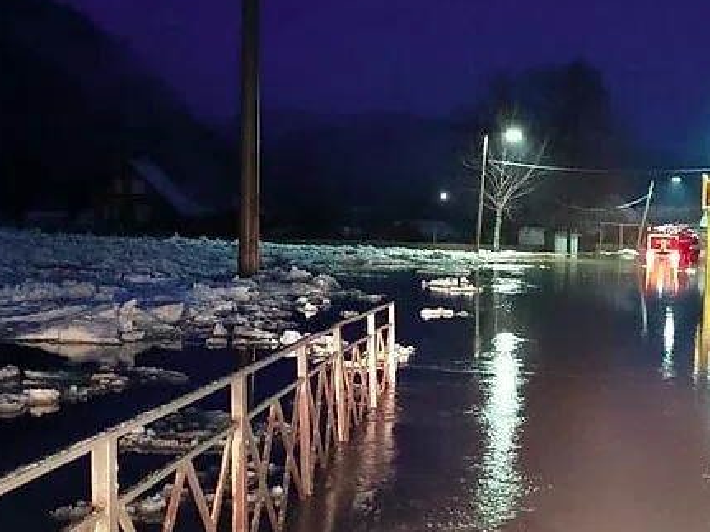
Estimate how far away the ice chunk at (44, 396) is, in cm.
1069.5
